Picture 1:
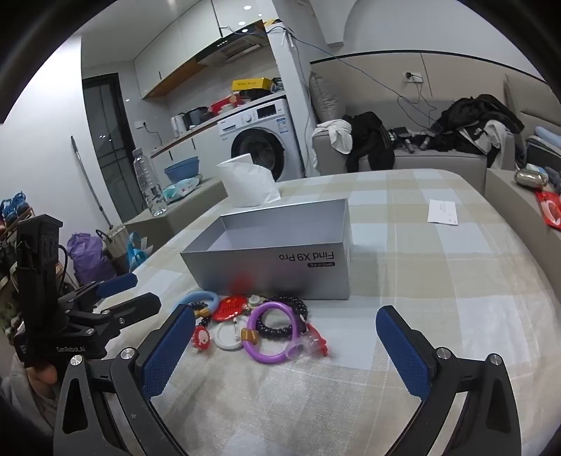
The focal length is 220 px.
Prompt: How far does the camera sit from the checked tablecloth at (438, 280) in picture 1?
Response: The camera is 17.3 centimetres from the checked tablecloth at (438, 280) in picture 1.

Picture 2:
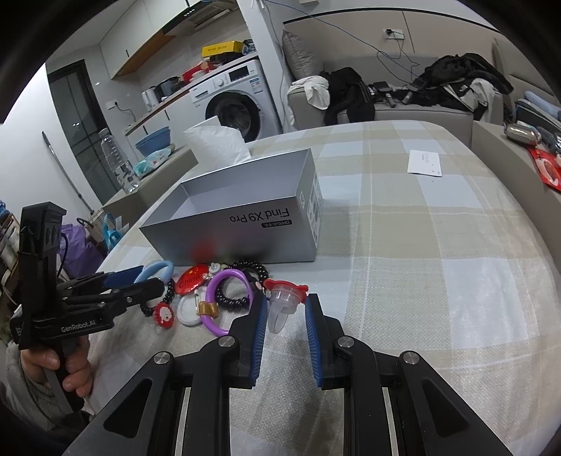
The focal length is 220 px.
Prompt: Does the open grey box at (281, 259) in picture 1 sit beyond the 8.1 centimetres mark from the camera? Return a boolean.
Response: True

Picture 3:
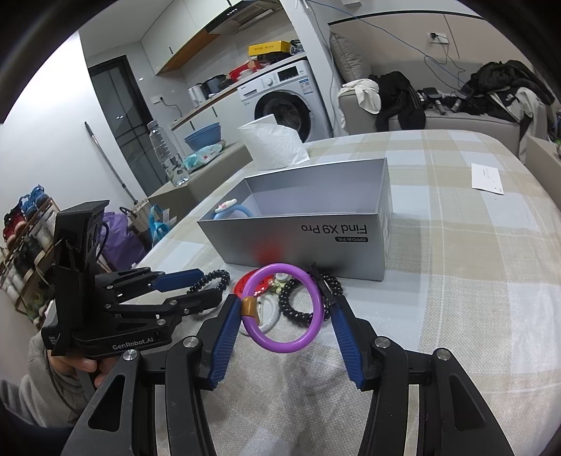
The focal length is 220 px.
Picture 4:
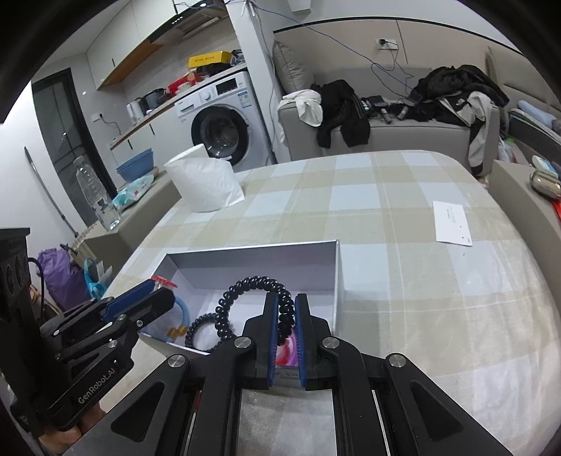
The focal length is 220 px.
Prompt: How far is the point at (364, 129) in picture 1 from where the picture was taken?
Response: About 117.0 centimetres.

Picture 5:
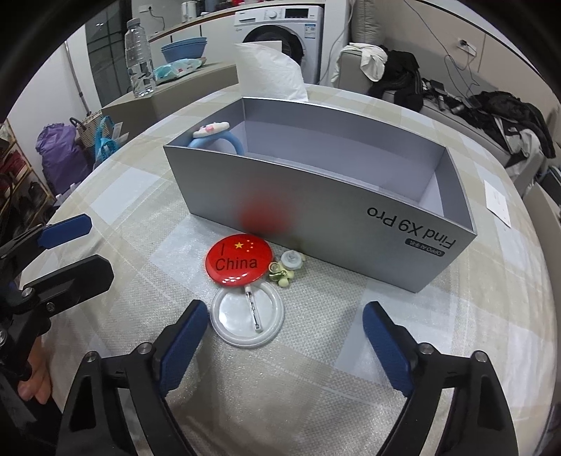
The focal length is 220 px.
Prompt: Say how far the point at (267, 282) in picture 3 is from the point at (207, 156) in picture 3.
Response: The distance is about 60.1 centimetres.

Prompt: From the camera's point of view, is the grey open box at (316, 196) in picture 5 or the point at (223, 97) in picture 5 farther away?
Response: The point at (223, 97) in picture 5 is farther.

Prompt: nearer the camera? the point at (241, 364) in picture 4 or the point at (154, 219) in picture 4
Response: The point at (241, 364) in picture 4, it seems.

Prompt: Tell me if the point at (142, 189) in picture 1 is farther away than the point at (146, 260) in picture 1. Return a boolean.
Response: True

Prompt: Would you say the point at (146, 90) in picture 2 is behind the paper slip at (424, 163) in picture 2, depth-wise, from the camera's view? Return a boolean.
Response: True

